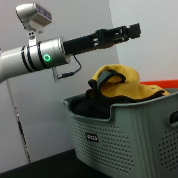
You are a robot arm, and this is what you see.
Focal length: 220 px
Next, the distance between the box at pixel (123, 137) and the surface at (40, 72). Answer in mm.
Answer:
397 millimeters
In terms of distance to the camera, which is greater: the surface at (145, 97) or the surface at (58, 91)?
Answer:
the surface at (58, 91)
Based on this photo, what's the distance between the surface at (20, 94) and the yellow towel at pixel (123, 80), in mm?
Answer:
369 millimeters
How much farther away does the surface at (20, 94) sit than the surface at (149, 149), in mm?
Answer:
293 millimeters
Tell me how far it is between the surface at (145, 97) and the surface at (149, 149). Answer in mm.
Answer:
121 millimeters
